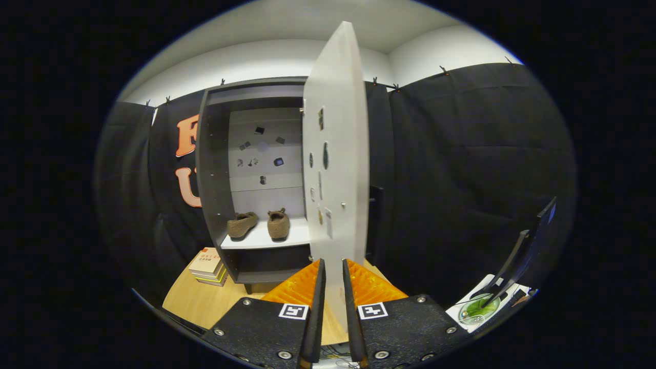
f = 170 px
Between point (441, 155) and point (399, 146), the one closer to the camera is point (441, 155).
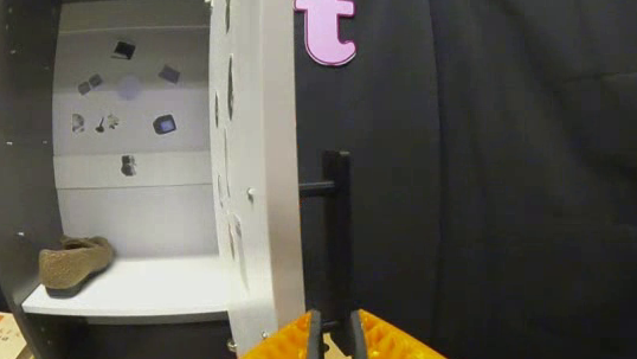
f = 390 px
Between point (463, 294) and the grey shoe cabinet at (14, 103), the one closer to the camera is the grey shoe cabinet at (14, 103).
